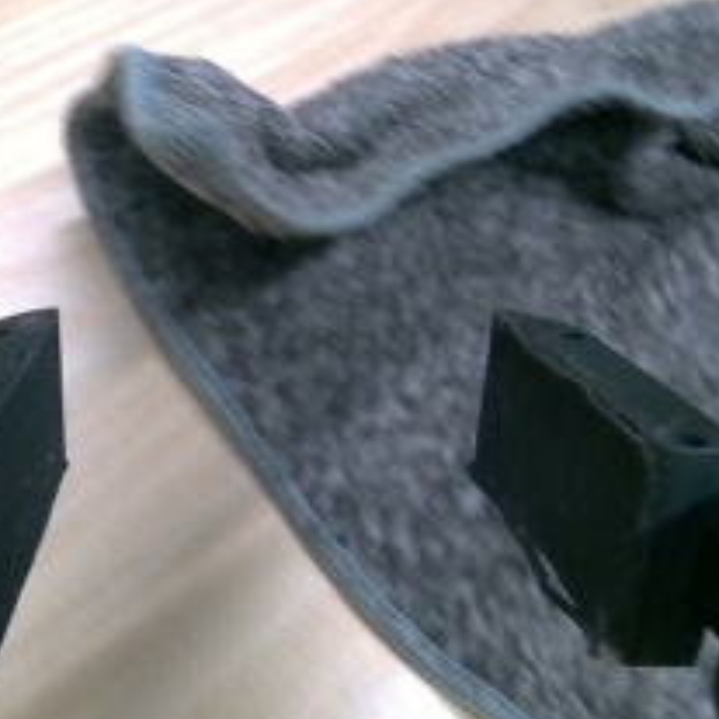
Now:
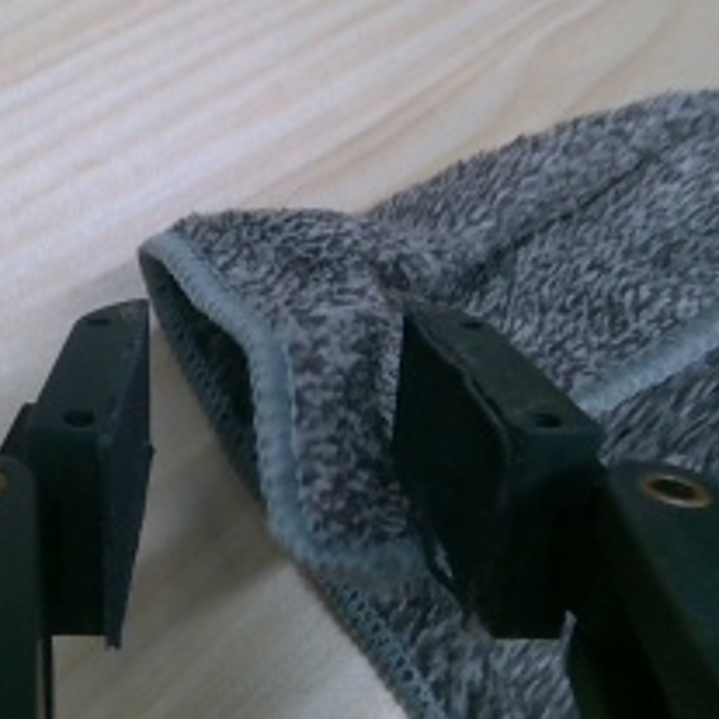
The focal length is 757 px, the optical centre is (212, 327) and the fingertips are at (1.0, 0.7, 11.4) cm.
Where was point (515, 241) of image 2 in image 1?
[378, 122]
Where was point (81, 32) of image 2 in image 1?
out of view
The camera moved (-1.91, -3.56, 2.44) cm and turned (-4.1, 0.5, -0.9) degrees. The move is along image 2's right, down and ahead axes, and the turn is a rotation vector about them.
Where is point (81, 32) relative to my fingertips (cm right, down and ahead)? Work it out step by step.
In image 1: out of view, so can't triangulate
Depth by eye ≈ 16.7 cm
Right of the camera = (x − centre x) × depth ÷ focal length = (81 − 212) × 16.7 ÷ 757 = -2.9 cm
Down from the camera = (y − centre y) × depth ÷ focal length = (32 − 327) × 16.7 ÷ 757 = -6.5 cm
Offset = (right, down, depth) − fingertips = (-2.9, -6.5, 16.7) − (1.0, 0.7, 11.4) = (-3.9, -7.2, 5.3) cm
Between the fingers? no
